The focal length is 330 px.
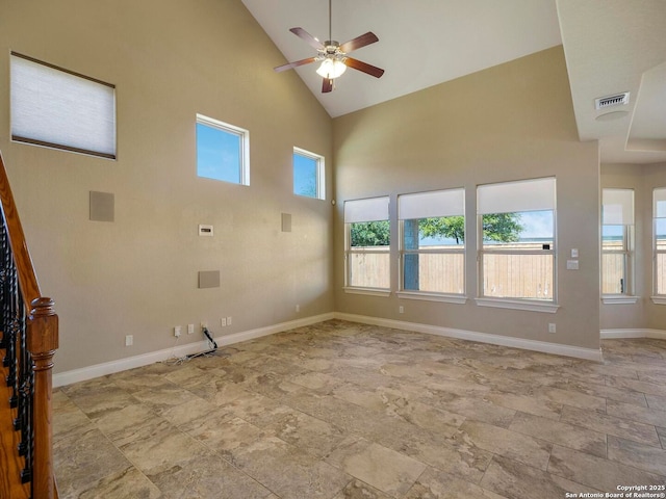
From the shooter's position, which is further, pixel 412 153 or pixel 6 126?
pixel 412 153

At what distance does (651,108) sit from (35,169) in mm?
7096

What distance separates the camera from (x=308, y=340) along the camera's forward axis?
5.24 metres

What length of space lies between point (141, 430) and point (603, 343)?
624 cm

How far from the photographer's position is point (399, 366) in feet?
13.3

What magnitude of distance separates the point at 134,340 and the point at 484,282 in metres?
4.96

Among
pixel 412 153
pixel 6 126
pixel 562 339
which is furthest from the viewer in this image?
pixel 412 153

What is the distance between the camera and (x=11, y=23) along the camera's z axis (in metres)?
3.17

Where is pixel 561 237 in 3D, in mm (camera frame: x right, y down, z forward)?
(3134, -164, 4539)

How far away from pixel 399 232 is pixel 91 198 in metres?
4.58

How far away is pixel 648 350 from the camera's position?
4.73 m

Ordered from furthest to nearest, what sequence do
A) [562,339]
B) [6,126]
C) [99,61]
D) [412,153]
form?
1. [412,153]
2. [562,339]
3. [99,61]
4. [6,126]

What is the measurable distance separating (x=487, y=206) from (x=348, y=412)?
3790 millimetres

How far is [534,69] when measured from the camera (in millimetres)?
4656

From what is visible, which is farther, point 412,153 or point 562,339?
point 412,153

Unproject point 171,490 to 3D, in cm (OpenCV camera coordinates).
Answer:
(-96, 143, 197)

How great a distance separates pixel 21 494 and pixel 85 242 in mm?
2839

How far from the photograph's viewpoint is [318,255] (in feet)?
21.7

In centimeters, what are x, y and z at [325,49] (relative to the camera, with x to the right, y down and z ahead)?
(-8, -218, 359)

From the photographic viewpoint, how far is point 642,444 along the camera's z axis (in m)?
2.43

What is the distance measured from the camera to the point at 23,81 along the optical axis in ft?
10.8

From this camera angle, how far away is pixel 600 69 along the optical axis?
2697 millimetres

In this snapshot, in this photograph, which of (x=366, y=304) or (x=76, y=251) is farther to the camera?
(x=366, y=304)
